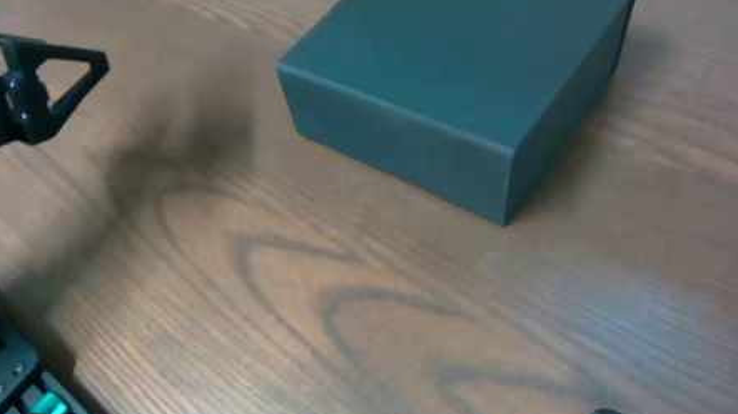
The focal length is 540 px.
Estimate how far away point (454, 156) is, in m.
0.36
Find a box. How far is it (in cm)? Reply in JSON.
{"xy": [444, 75], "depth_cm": 37.5}
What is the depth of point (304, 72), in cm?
41.4
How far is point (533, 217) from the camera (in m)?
0.39
